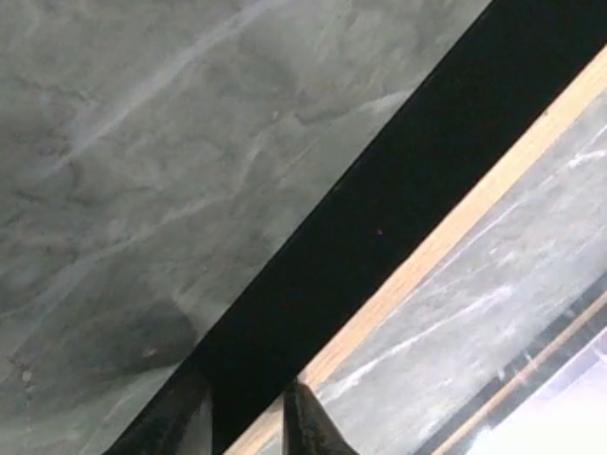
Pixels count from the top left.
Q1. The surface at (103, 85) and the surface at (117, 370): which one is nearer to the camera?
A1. the surface at (103, 85)

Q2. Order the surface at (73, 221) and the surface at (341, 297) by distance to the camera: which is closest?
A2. the surface at (73, 221)

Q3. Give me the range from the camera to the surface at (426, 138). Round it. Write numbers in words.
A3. five inches

